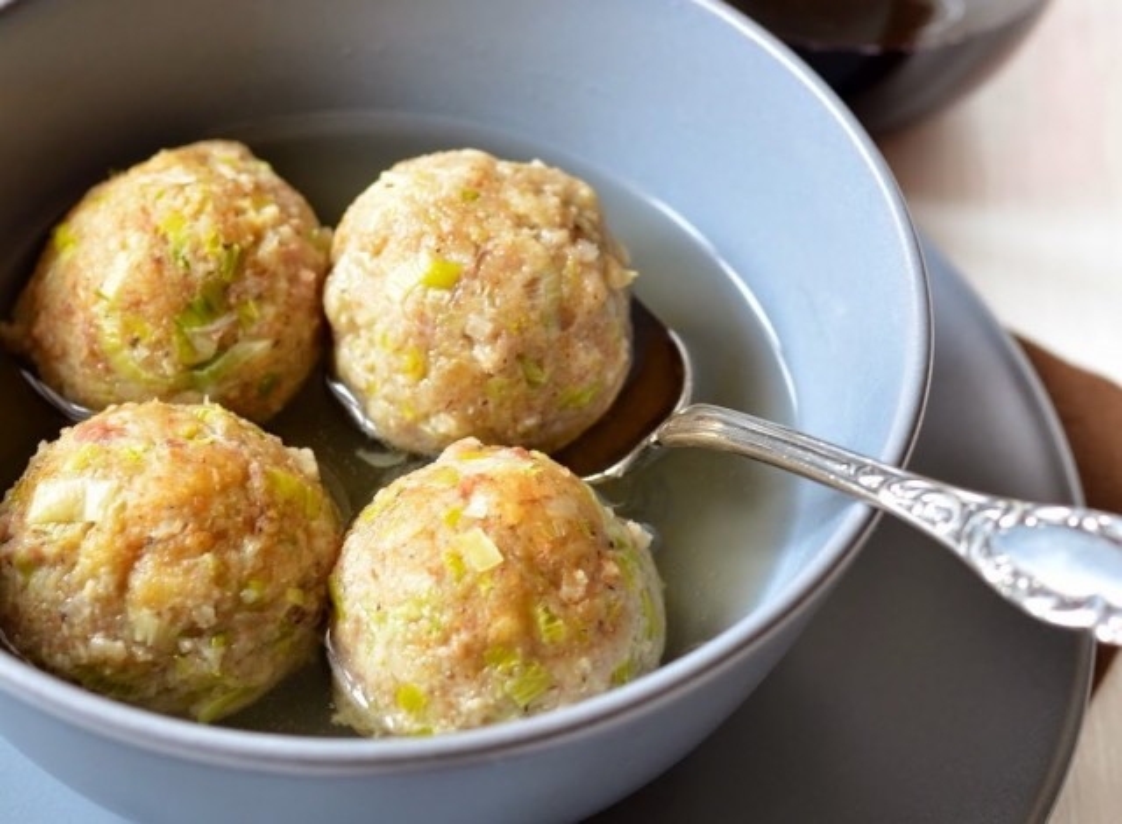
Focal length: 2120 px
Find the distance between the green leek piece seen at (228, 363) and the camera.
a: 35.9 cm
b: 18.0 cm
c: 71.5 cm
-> a
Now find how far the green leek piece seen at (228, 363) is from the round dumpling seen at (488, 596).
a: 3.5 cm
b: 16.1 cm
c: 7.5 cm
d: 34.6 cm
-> c
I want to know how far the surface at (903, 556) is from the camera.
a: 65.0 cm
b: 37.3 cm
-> b
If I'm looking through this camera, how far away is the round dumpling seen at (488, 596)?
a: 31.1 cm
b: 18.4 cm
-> a
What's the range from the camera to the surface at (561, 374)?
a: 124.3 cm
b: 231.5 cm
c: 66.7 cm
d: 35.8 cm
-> d
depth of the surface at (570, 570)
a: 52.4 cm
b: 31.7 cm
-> b
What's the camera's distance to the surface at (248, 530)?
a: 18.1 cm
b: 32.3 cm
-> b
